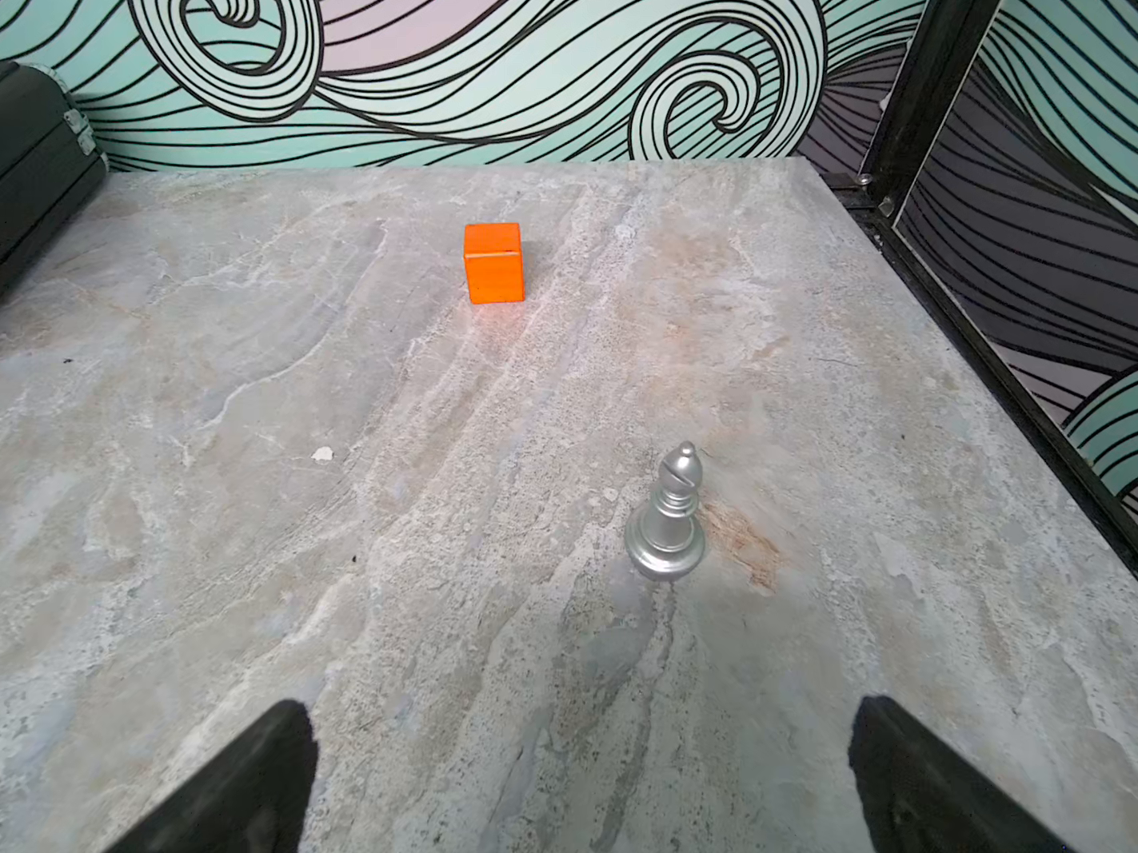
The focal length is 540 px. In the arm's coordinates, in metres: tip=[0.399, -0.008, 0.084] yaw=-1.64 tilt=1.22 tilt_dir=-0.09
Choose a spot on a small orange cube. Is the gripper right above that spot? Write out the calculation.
Small orange cube: at (493, 241)
Where the gripper would land: (561, 817)
Gap right in the image ≈ -0.042 m
Gap up in the image ≈ 0.232 m
Image right, in the arm's axes = (cos(yaw), sin(yaw)) = (cos(-1.64), sin(-1.64)) = (-0.069, -0.998)
Image up, in the arm's axes = (-sin(yaw), cos(yaw)) = (0.998, -0.069)
Move = gap right × image right + gap up × image up = -0.042 × (-0.069, -0.998) + 0.232 × (0.998, -0.069) = (0.234, 0.026) m
New position = tip + move = (0.399, -0.008) + (0.234, 0.026) = (0.633, 0.018) m
Distance to move = √(0.234² + 0.026²) = 0.235 m
Lined up (within 0.02 m)? 0.235 ≥ 0.02, so no
